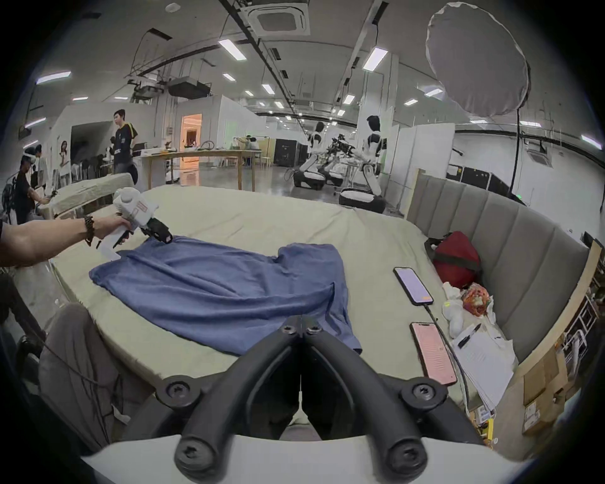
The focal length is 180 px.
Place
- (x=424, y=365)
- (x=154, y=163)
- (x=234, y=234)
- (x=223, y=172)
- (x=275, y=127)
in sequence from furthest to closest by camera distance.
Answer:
(x=275, y=127), (x=223, y=172), (x=154, y=163), (x=234, y=234), (x=424, y=365)

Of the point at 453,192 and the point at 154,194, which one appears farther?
the point at 154,194

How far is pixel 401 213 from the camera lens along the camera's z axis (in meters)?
2.998

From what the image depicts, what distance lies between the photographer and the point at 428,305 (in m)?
0.385

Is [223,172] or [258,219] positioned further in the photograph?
[223,172]

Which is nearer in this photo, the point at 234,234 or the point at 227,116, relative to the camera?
the point at 234,234

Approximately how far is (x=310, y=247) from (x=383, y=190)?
4098 millimetres

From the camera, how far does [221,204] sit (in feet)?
2.830

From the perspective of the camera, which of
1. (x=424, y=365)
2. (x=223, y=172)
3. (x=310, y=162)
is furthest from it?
(x=223, y=172)

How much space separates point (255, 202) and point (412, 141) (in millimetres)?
3285

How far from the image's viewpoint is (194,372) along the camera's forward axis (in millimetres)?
185

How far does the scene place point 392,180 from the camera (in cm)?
341.3

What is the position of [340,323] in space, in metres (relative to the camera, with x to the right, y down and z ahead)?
(0.068, 0.147, 0.296)

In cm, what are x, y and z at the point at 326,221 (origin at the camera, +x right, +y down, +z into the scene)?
(11.1, -9.3, 82.1)

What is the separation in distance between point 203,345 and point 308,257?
0.334m

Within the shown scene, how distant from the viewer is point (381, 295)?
414 mm

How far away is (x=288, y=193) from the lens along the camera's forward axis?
11.064 feet

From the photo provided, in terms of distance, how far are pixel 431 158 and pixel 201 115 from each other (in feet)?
25.588

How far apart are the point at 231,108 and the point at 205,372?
8526mm

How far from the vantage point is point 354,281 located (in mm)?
451

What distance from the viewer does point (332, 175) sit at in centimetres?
463.4

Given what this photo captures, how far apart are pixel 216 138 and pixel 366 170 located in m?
6.216

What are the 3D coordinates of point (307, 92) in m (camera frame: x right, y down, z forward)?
(0.226, -7.234, 6.644)
